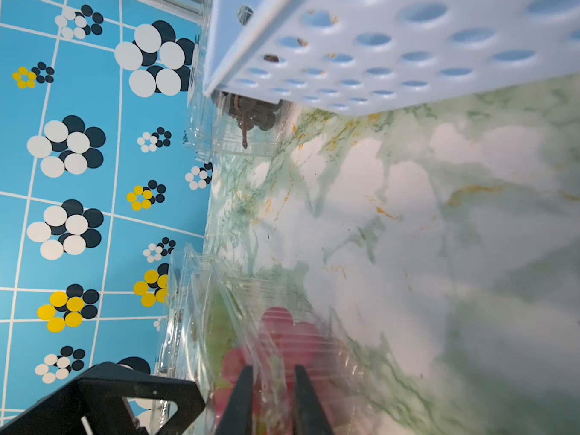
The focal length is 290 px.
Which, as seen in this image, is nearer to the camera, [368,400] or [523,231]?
[523,231]

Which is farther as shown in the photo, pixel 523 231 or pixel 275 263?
pixel 275 263

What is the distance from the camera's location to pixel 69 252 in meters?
0.51

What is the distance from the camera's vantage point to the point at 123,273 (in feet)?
1.82

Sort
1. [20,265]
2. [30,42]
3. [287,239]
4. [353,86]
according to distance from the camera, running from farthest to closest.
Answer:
[20,265] → [30,42] → [287,239] → [353,86]

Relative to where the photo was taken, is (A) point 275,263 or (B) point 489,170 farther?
(A) point 275,263

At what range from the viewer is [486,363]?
95mm

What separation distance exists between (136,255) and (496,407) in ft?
1.99

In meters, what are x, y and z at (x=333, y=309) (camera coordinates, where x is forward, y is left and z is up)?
(0.162, -0.024, -0.048)

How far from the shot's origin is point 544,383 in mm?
82

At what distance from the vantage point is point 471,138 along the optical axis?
4.22 inches

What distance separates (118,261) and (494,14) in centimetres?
63.7

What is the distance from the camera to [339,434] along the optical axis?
0.13 metres

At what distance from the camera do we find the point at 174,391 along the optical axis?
15.1 cm

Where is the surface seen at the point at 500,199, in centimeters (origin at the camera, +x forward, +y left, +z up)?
(9.7, -6.6, 0.5)

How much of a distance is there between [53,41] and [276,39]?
60.2 cm

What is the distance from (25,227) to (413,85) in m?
0.64

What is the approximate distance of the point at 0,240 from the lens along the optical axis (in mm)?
460

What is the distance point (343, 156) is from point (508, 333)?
0.11 metres

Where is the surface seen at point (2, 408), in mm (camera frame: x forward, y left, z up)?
(495, 550, -340)

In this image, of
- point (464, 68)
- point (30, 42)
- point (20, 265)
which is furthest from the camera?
point (20, 265)

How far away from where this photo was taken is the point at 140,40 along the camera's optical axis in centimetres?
51.3

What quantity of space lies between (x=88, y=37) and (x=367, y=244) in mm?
604
